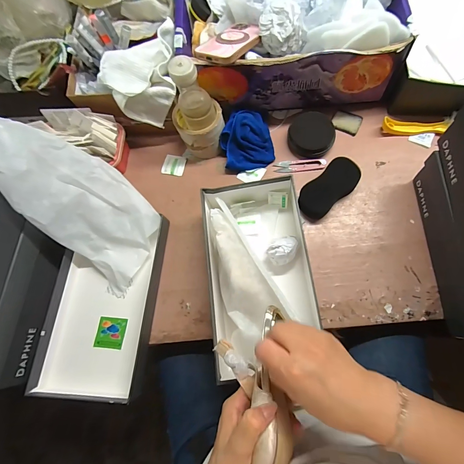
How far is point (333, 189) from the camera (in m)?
0.515
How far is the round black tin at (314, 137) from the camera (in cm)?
56.2
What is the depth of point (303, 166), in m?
0.563
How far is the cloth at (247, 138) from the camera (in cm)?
55.6
